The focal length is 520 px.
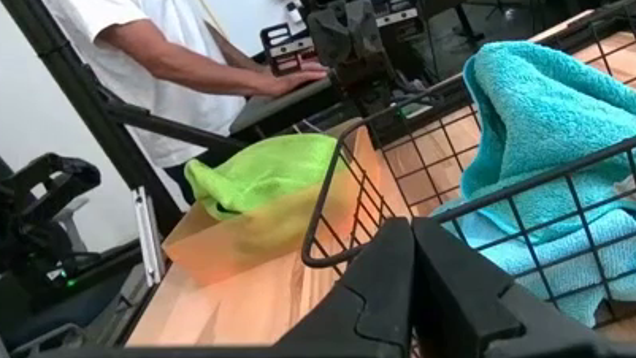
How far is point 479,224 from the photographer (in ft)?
1.090

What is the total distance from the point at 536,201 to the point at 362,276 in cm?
25.4

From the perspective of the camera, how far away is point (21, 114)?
296.8 centimetres

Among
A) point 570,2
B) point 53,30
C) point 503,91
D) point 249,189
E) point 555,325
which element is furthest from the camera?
point 570,2

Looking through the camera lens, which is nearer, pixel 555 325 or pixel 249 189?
pixel 555 325

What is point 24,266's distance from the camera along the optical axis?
0.884 m

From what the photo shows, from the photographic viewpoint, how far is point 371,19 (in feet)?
1.801

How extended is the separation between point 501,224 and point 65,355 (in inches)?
12.23

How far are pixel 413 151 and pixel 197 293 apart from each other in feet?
1.066

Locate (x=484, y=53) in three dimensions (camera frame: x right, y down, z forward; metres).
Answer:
(0.115, -0.087, 0.340)

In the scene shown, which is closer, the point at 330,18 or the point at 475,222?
the point at 475,222

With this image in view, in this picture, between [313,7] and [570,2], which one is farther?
[570,2]

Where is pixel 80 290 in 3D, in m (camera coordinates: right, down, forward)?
(-0.395, 0.186, 0.912)

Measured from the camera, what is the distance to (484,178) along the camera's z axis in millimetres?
366

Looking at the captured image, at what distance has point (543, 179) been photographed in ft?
0.757

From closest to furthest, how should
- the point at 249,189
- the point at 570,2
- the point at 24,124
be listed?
the point at 249,189
the point at 570,2
the point at 24,124

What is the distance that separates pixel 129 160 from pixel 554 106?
64.4 cm

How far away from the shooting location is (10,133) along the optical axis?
2.972 m

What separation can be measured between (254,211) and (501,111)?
33.7cm

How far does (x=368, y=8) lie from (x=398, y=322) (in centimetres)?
52.3

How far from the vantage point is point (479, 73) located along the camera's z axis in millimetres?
346

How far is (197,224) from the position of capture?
707mm

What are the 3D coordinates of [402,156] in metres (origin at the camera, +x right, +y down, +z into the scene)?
(0.115, -0.031, 0.688)
